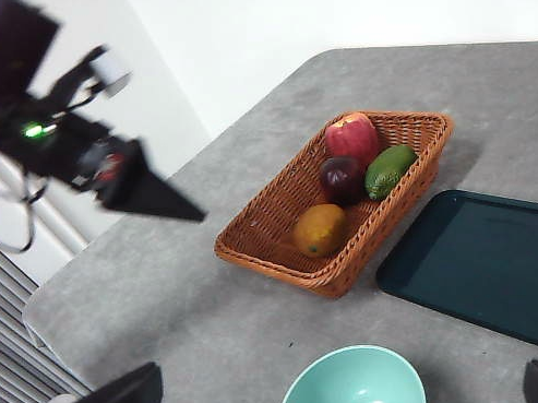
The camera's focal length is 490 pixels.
- In a 1x2 grid whose cells are indexed by increasing x, which cell contains the red apple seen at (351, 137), column 0 or column 1?
- column 1
- Suppose the robot wants the red apple to leave its view as fast as possible. Should it rotate the camera right or left?
- left
